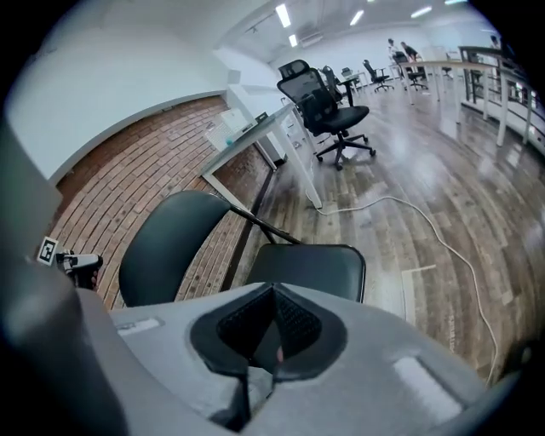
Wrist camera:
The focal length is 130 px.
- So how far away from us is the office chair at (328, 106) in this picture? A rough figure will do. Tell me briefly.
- The camera sees the office chair at (328, 106) at a depth of 100cm.
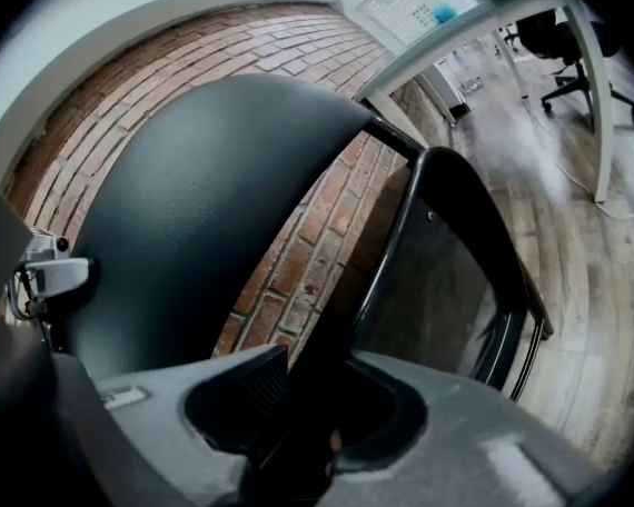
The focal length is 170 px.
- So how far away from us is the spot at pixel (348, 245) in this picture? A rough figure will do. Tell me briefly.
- The camera sees the spot at pixel (348, 245) at a depth of 40cm.
